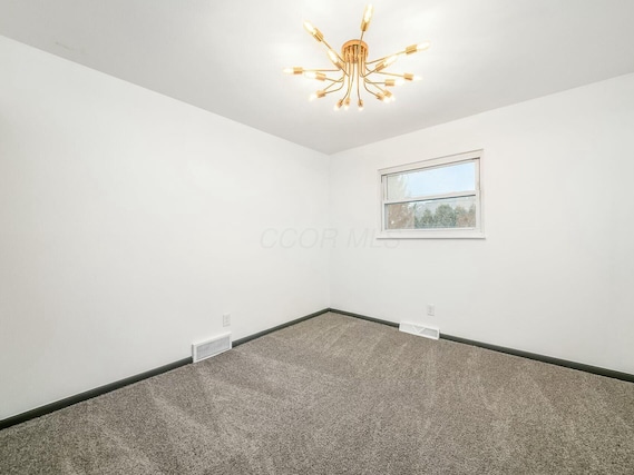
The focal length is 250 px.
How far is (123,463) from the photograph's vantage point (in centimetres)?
134

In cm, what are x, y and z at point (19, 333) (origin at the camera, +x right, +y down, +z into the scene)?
(-186, 60, 168)

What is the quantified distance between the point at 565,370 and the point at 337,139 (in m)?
3.28

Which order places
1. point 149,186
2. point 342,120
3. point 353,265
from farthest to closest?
point 353,265 > point 342,120 > point 149,186

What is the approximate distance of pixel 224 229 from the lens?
269 cm

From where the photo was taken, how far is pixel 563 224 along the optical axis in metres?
2.07

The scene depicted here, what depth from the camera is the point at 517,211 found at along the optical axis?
2290 millimetres

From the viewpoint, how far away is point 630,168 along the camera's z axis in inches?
71.2

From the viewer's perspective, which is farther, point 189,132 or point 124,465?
point 189,132

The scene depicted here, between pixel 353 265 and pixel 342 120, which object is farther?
pixel 353 265

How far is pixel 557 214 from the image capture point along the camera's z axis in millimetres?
2091

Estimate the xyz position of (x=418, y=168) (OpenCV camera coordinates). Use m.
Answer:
(1.26, -0.85, 3.00)

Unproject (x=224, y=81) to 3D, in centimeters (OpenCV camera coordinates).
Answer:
(-74, -126, 206)

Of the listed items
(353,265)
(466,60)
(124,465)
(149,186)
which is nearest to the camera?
(124,465)

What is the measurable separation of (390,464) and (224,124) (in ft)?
10.1

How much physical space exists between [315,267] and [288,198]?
1082 millimetres

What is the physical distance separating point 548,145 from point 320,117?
2154 millimetres

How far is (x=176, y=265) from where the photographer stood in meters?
2.35

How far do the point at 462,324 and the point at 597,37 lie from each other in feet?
8.18

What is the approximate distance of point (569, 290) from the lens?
6.69 ft

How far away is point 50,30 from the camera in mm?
1586

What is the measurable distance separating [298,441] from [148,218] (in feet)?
6.58
